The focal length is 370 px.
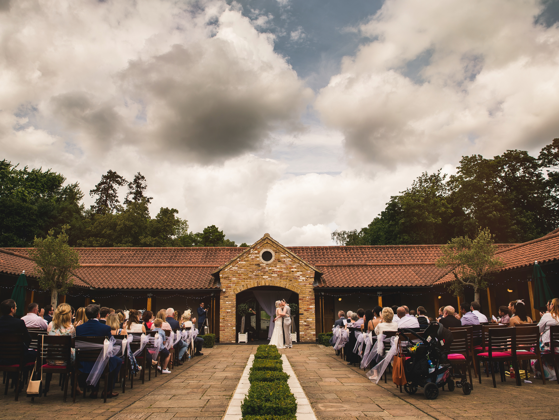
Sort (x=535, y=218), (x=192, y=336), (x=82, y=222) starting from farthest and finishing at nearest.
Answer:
1. (x=82, y=222)
2. (x=535, y=218)
3. (x=192, y=336)

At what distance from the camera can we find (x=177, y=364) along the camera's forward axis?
9.89m

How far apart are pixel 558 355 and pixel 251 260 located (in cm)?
1258

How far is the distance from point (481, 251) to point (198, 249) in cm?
1546

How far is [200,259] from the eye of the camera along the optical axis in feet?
70.7

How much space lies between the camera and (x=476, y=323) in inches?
315

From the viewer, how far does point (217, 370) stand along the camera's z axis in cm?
891

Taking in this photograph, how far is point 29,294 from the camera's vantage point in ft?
50.8

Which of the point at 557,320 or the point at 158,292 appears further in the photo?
the point at 158,292

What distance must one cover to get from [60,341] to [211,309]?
12830 millimetres

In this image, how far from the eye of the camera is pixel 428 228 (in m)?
32.9

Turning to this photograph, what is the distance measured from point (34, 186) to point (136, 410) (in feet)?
125

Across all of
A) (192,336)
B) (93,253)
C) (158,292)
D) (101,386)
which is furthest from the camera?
(93,253)

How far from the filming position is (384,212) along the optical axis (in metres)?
37.2

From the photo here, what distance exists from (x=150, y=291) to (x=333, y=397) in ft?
45.6

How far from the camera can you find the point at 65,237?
14113mm

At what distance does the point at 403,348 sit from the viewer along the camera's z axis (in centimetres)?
667

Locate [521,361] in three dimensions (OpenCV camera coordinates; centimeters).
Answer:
(500, 312, 785)

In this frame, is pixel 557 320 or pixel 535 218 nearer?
pixel 557 320

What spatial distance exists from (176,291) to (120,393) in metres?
12.1

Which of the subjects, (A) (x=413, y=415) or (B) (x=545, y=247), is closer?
(A) (x=413, y=415)

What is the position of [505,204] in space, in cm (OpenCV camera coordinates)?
(1825, -42, 3066)

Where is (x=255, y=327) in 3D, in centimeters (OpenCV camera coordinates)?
(-124, 596, 1889)
